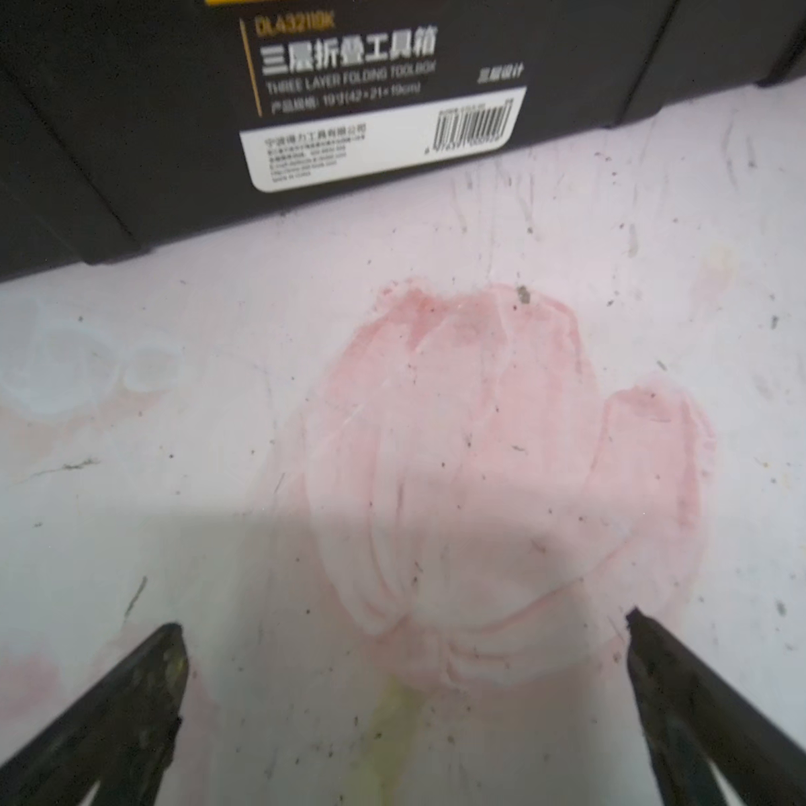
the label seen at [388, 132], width ~0.7 inches
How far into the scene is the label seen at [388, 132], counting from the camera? ~5.1 inches
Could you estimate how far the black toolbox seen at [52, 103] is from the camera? ~3.9 inches
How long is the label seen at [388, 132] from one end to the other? ~3.2 inches
